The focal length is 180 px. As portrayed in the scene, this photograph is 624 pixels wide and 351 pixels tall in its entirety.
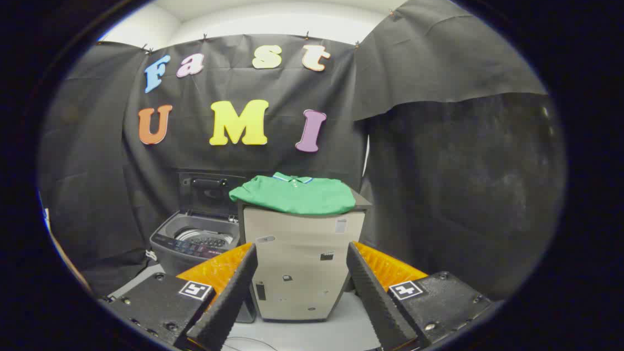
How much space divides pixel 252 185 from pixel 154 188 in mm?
1012

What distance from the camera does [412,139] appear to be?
664mm

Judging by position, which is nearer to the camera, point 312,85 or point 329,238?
point 329,238

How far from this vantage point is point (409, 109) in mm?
647

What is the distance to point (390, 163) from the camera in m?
0.83

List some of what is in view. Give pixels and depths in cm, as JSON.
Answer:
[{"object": "cabinet", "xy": [302, 268], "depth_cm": 55.3}]

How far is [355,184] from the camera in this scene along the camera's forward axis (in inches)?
41.54

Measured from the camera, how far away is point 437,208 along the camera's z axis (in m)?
0.54

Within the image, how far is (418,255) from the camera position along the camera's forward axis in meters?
0.60

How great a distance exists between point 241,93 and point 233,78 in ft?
0.48

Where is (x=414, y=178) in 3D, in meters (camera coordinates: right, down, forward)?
(0.436, 0.013, 0.671)

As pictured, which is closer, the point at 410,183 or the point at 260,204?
the point at 260,204

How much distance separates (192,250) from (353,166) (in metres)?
0.95

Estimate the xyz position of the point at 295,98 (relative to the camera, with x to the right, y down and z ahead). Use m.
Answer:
(-0.094, -0.533, 0.982)

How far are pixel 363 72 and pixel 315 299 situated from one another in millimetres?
1379

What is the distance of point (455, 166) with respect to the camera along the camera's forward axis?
455 millimetres

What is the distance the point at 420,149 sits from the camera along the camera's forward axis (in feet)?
2.03

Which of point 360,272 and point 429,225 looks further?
point 429,225
